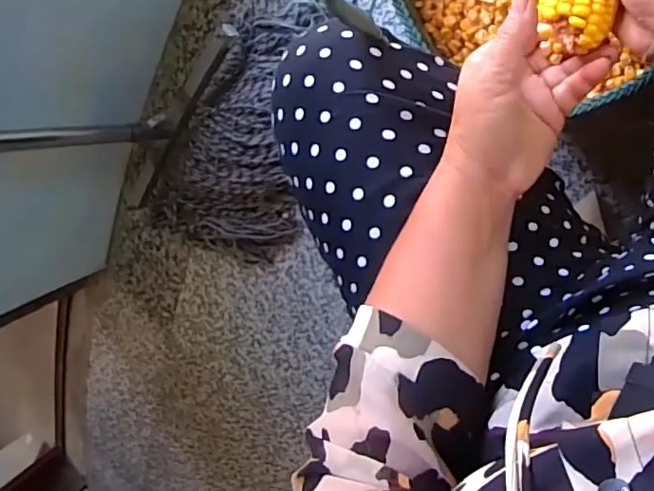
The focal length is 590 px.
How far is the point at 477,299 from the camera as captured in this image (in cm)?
33.1

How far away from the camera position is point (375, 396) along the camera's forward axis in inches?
12.23

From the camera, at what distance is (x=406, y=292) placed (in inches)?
12.91

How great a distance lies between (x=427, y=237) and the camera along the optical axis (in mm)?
331

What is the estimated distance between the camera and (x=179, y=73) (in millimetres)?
901

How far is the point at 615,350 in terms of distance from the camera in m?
0.283

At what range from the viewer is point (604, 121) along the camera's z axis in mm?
644

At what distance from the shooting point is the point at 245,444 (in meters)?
1.065
